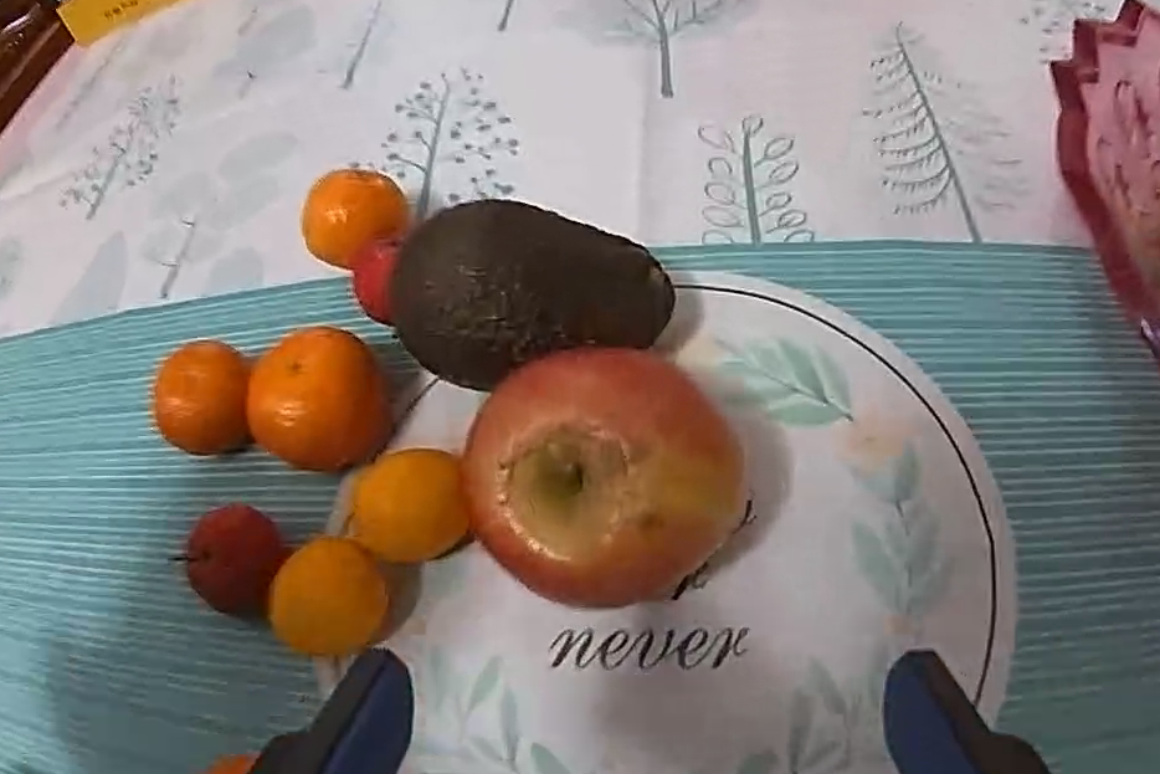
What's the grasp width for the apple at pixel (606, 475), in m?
0.062 m
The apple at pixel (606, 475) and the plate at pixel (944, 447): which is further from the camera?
the plate
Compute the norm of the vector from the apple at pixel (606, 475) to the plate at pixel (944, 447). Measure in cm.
11.0 cm
